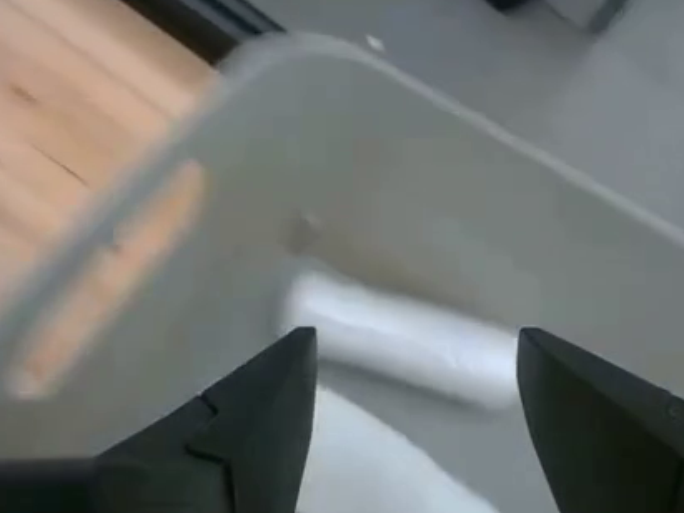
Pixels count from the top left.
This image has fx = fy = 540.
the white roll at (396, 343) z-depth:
7 inches.
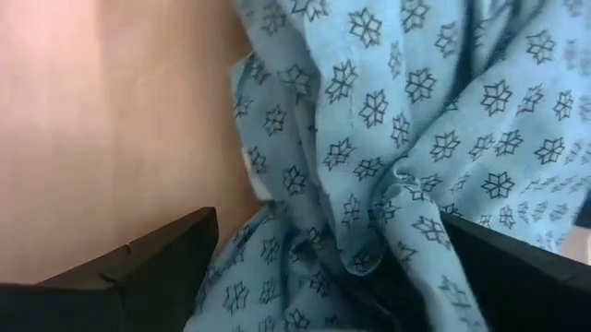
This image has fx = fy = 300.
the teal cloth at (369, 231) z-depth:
4 inches.
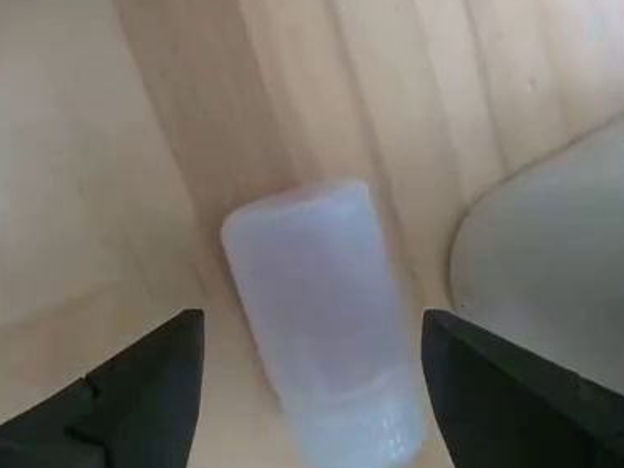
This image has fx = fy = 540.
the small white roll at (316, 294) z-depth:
5 inches.
